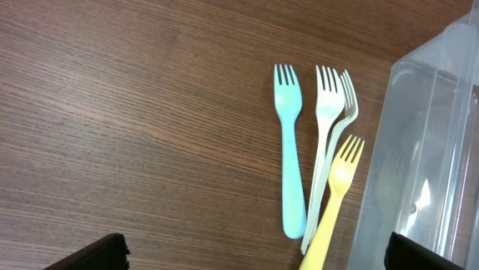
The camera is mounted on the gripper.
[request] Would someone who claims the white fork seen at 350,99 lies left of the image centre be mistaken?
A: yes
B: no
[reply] A
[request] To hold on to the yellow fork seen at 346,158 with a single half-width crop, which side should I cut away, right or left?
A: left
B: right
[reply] A
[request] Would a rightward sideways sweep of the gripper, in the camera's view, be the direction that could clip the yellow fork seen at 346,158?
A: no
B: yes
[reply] B
